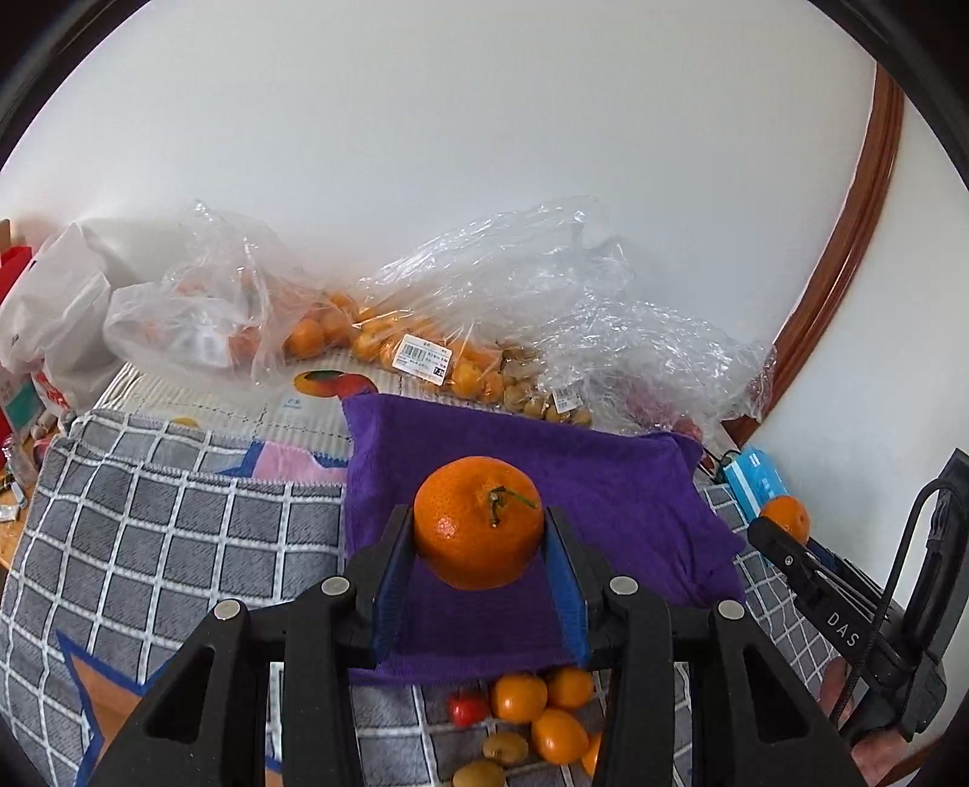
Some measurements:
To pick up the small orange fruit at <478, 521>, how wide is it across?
roughly 3.8 cm
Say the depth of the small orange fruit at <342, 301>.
roughly 37.0 cm
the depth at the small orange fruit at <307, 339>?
roughly 33.5 cm
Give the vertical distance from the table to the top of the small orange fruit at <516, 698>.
roughly 2.5 cm
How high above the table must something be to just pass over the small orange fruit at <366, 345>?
roughly 2.2 cm
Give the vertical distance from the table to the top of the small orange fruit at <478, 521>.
roughly 14.8 cm
